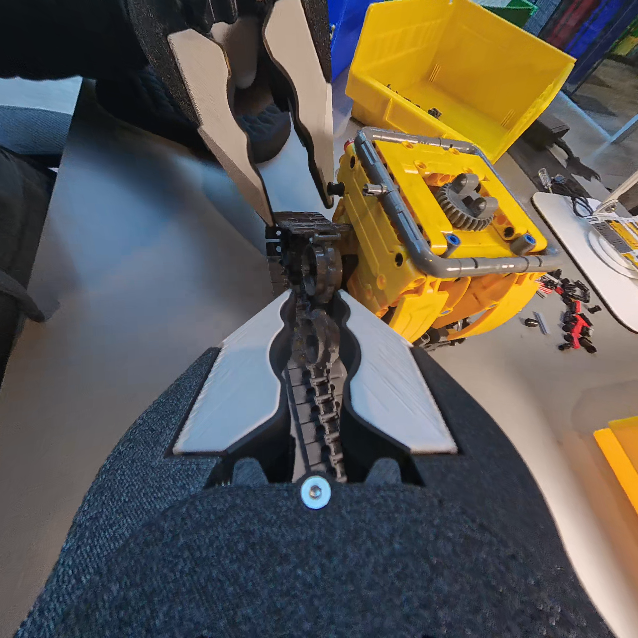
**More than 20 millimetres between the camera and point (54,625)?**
yes

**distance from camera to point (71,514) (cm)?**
12.9 centimetres

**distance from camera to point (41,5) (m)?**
0.185 metres

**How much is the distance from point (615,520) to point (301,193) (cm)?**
36.7 centimetres

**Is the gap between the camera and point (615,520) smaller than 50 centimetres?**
yes

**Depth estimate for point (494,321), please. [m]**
0.150 metres

